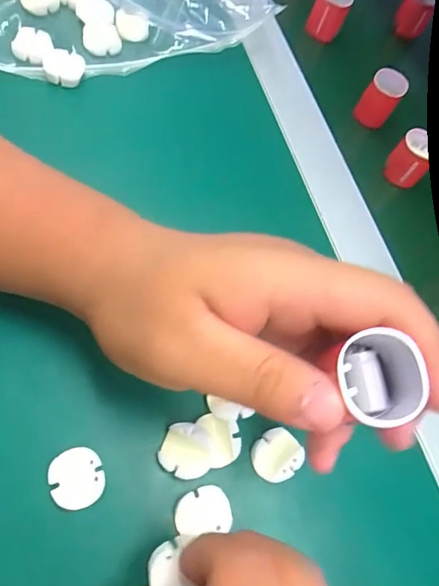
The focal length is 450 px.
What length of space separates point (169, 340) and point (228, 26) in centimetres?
29.9

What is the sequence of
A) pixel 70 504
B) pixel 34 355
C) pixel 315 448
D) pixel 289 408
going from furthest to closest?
pixel 34 355
pixel 70 504
pixel 315 448
pixel 289 408

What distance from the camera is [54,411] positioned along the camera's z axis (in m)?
0.239

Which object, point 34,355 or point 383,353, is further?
point 34,355

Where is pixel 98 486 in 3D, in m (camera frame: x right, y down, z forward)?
(-0.060, 0.095, 0.222)

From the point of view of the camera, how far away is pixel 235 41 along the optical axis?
346mm

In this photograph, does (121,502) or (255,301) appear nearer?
(255,301)

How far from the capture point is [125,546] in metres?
0.225

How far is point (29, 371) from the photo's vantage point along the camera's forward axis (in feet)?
0.786

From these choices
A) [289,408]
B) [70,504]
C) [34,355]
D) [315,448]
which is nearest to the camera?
[289,408]

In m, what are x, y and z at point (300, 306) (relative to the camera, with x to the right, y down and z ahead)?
(0.027, 0.005, 0.153)

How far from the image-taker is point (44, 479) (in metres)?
0.232

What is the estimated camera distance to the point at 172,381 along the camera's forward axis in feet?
0.519

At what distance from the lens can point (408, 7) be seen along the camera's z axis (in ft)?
1.410

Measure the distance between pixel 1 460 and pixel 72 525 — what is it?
4.9 cm

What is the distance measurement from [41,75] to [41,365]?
0.694 feet

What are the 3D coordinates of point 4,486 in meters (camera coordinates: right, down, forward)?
(-0.108, 0.097, 0.228)

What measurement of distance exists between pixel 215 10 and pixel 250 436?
32.3 centimetres

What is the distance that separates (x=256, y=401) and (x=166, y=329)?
0.039 m

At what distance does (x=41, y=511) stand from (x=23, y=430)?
0.136 ft

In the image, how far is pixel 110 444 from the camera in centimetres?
23.8

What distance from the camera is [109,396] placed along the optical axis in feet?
0.796
